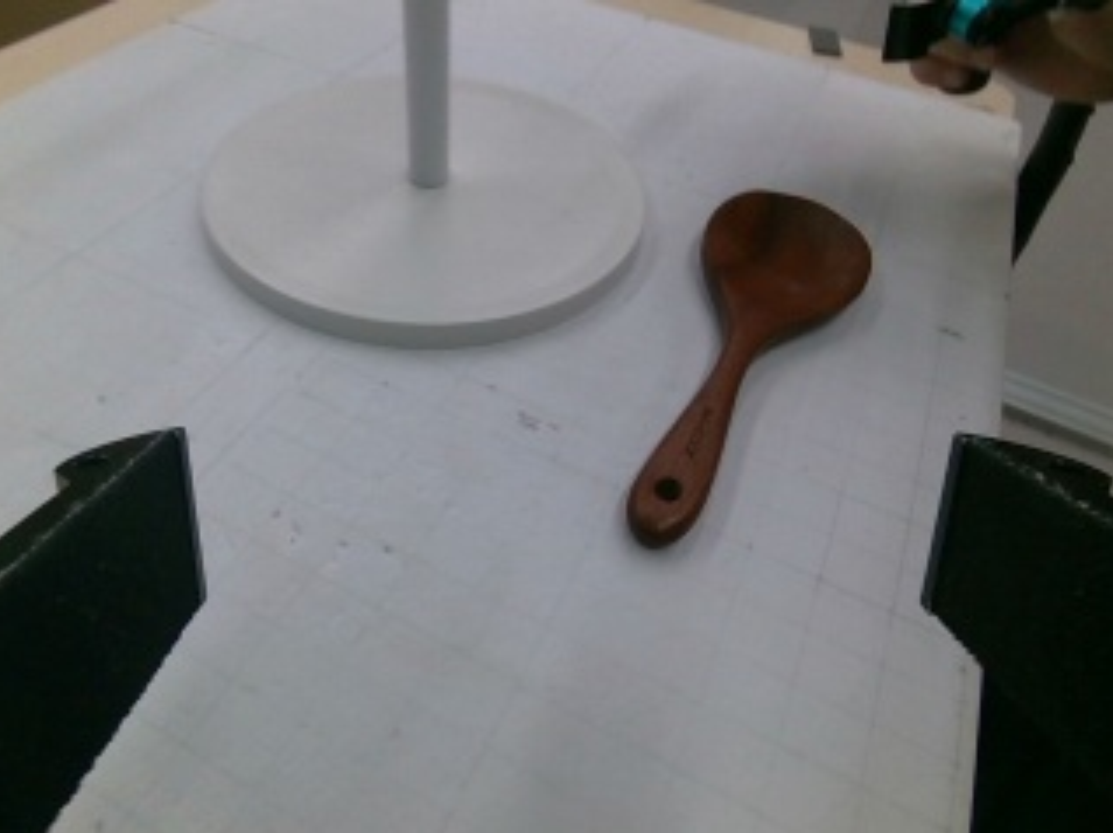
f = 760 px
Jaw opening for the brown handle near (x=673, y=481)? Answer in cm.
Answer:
1.9 centimeters.
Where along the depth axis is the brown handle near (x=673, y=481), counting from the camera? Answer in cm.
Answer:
25.5 centimeters.
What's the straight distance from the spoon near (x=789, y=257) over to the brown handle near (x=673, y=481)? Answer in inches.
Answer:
5.9 inches.
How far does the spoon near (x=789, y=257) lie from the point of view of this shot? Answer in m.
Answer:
0.343 meters.
